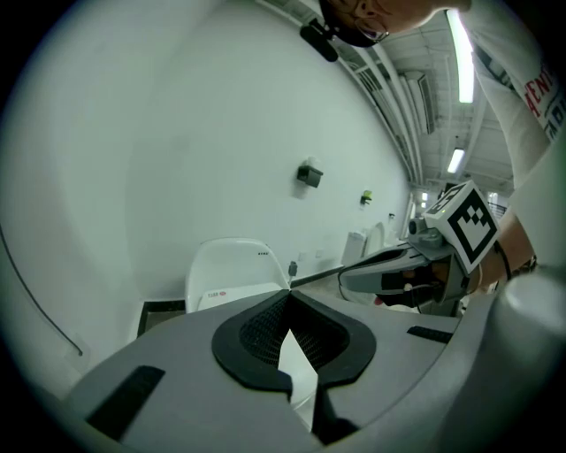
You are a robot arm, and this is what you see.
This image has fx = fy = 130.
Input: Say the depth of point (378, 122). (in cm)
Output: 155.3cm
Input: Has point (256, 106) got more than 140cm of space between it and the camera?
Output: No
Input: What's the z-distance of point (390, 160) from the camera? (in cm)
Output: 208.1cm
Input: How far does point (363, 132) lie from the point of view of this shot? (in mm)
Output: 1356mm
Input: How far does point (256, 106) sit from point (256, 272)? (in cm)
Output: 94.8cm
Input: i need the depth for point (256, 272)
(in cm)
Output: 56.1cm
